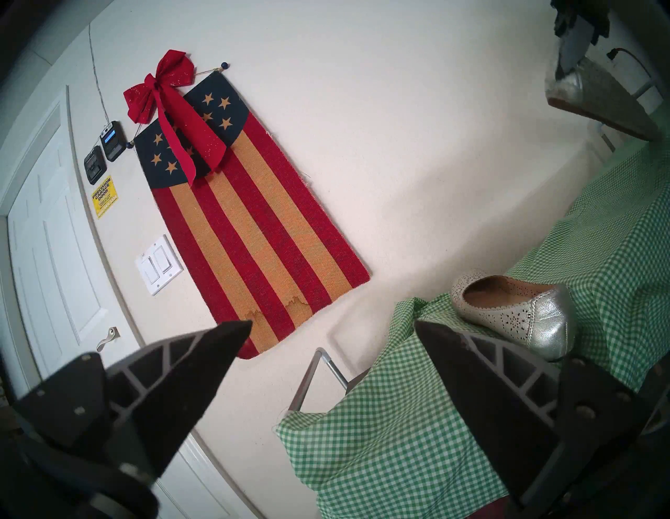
distance from camera to the spot at (298, 154) (cm)?
57.9cm.
distance from camera to the spot at (200, 99) (cm)?
63.1cm.
distance from camera to the spot at (526, 133) (cm)?
51.2cm.
distance from camera to the spot at (295, 133) (cm)?
58.6cm.
distance from camera to the spot at (428, 288) (cm)?
51.1cm.
